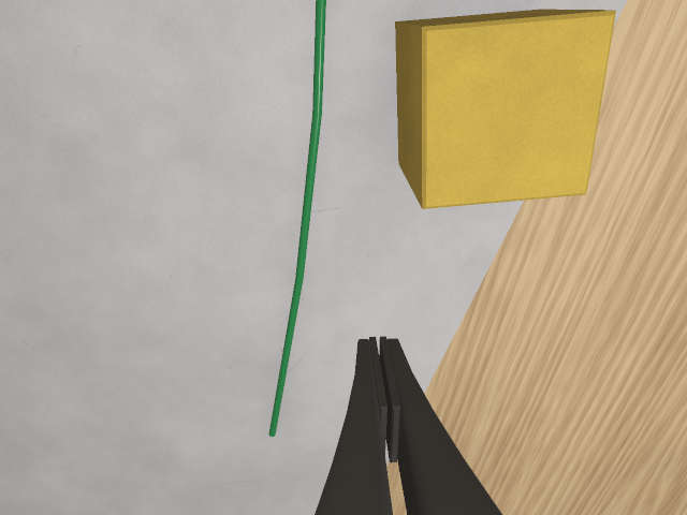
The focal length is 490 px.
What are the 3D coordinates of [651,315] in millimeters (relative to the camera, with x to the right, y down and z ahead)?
(165, 31, 262)

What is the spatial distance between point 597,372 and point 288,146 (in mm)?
215

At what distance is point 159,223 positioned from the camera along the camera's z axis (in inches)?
8.75

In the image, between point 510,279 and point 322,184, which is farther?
point 510,279

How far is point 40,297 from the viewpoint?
0.237 metres

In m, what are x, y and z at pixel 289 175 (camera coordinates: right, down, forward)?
(-0.024, -0.036, 0.215)

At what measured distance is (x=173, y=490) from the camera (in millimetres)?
303

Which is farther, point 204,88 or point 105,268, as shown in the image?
point 105,268

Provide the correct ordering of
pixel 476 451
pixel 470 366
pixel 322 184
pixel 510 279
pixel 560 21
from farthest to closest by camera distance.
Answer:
1. pixel 476 451
2. pixel 470 366
3. pixel 510 279
4. pixel 322 184
5. pixel 560 21

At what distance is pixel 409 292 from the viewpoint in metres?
0.245

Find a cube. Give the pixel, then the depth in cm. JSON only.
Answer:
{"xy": [500, 104], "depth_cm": 15.0}

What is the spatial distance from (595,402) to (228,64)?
0.271 m

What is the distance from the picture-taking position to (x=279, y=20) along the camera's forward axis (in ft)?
0.613

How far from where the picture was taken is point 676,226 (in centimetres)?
23.8

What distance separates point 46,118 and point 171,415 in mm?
166

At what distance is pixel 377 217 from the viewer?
22.6cm

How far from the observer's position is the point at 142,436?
0.281 meters

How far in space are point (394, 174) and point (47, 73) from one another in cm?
14.5
